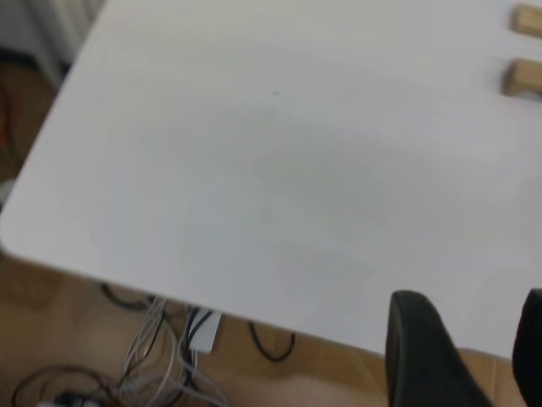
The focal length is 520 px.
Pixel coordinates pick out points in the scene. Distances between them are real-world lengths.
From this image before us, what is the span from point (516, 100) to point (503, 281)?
0.197 m

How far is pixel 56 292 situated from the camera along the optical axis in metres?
1.430

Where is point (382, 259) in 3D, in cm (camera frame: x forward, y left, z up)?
(49.4, -10.0, -4.7)

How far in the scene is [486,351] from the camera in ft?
1.533

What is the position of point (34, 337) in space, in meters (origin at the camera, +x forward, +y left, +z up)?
(1.390, 0.643, -0.338)

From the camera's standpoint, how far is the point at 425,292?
484mm

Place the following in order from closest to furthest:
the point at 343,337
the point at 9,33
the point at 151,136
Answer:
the point at 343,337 → the point at 151,136 → the point at 9,33

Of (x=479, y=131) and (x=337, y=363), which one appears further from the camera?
(x=337, y=363)

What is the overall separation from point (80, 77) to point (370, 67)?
1.015ft

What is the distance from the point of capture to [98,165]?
523 millimetres

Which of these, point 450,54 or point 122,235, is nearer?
point 122,235

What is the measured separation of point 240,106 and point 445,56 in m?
0.229

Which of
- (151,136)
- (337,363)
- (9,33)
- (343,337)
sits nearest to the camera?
(343,337)

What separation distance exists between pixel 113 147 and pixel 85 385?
1.022 metres

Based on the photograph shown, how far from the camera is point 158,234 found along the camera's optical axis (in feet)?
1.641

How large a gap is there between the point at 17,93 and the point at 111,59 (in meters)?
1.263

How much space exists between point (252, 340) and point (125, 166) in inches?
37.52

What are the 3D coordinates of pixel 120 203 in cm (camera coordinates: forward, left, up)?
(51.0, 15.3, 0.6)

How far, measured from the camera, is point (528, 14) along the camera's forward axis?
1.869 feet

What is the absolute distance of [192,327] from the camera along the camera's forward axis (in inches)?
54.88

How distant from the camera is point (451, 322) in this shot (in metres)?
0.475

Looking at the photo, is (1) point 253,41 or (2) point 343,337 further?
(1) point 253,41

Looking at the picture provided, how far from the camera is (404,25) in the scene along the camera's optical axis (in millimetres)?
580
